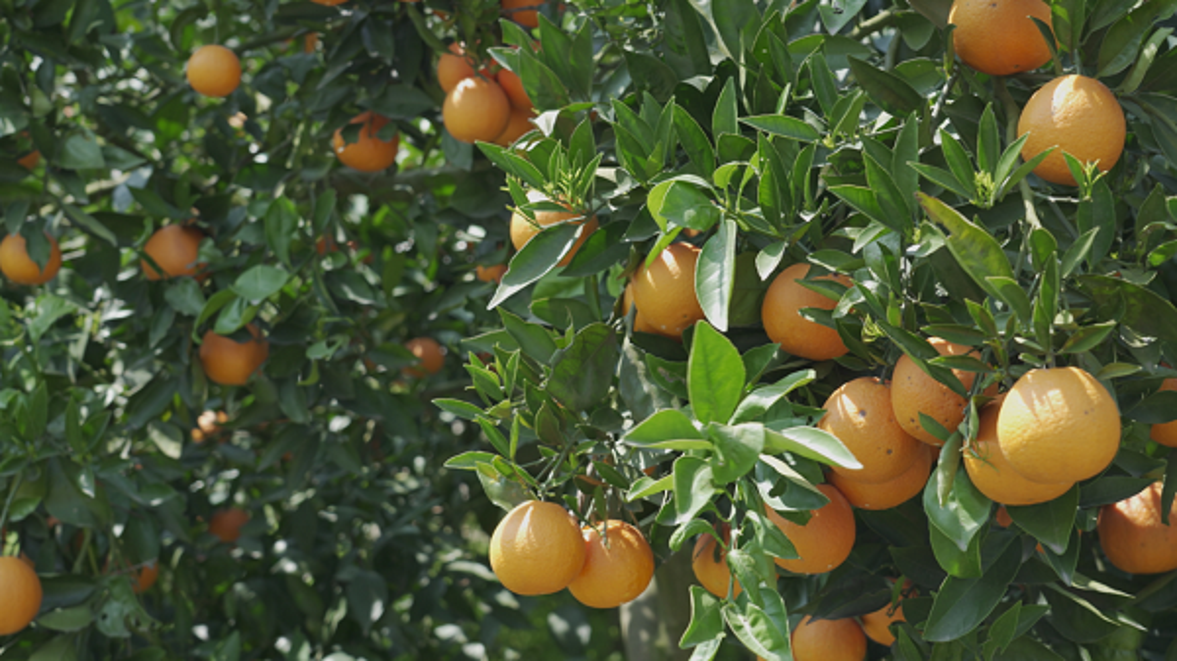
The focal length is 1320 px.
The orange at pixel (1072, 126) is approximately seven centimetres in width.
The real-world width of the ripe orange at pixel (1058, 426) is close to seven centimetres.
Relative to the camera, the ripe orange at pixel (1058, 426) sits at a depth of eighty centimetres.
The distance between the lens and the orange at pixel (1072, 126) is ninety-one centimetres.
The ripe orange at pixel (1058, 426) and the orange at pixel (1072, 126) are twenty-three centimetres apart.
